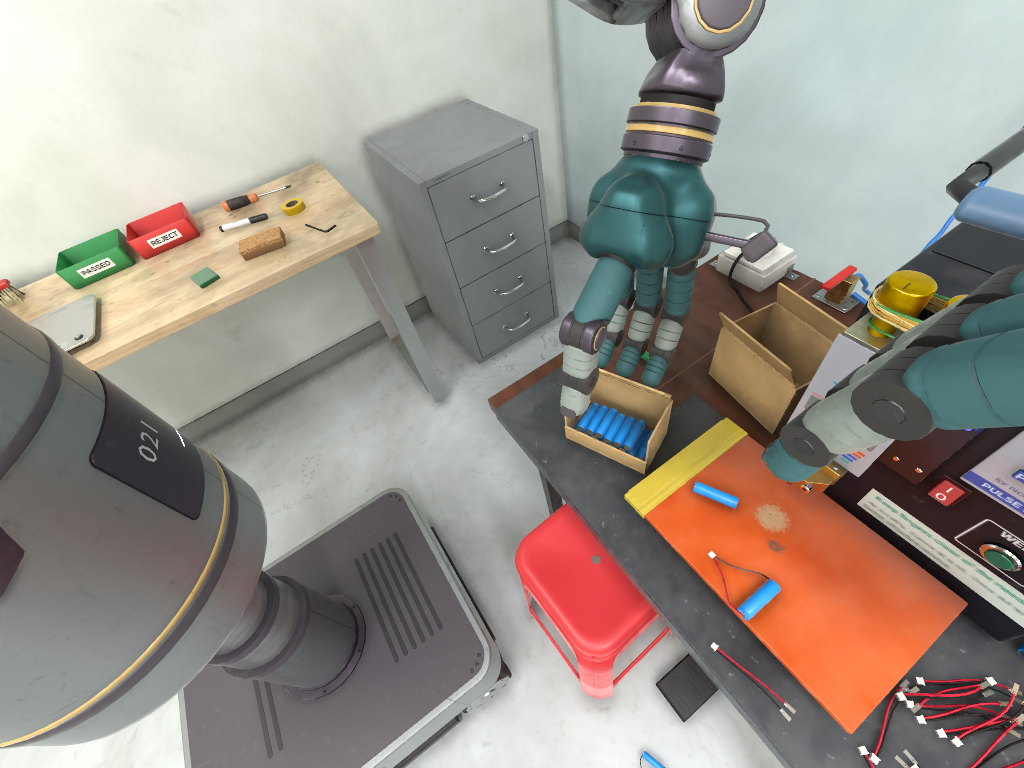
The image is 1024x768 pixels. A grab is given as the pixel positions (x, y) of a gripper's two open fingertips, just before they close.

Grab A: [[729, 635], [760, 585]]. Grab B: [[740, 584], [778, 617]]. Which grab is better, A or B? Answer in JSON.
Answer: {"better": "B", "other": "finger_hits_object"}

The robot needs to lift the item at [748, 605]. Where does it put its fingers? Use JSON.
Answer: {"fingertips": [[742, 584], [774, 617]]}

